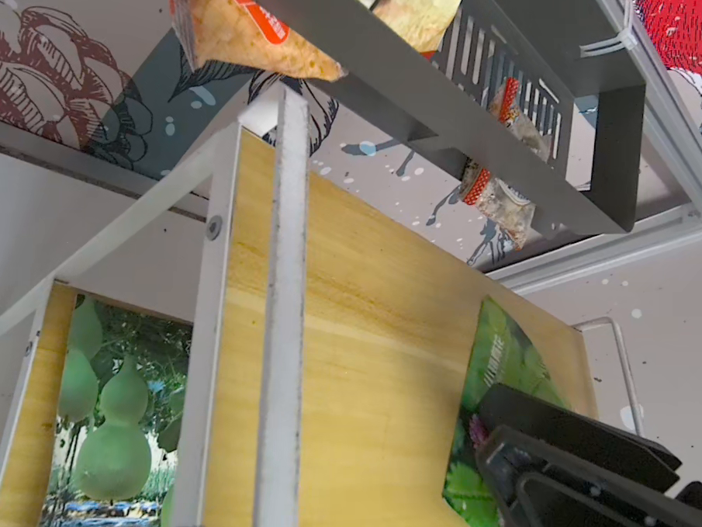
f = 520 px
(1) Let me know the depth of pixel (227, 15).
[A] 13.7 inches [B] 7.4 inches [C] 25.4 inches
Solution: [B] 7.4 inches
(2) Let me know the depth of the white side rail near (284, 358).
[A] 5.0 inches [B] 7.9 inches
Solution: [A] 5.0 inches
(3) Pixel (343, 169) vs pixel (659, 340), which is nearer the lens?
[A] pixel (343, 169) [B] pixel (659, 340)
Solution: [A] pixel (343, 169)
(4) Checking: how far is pixel (615, 5) from my camera right now?
[A] 29.4 inches [B] 13.8 inches [C] 6.5 inches
Solution: [B] 13.8 inches
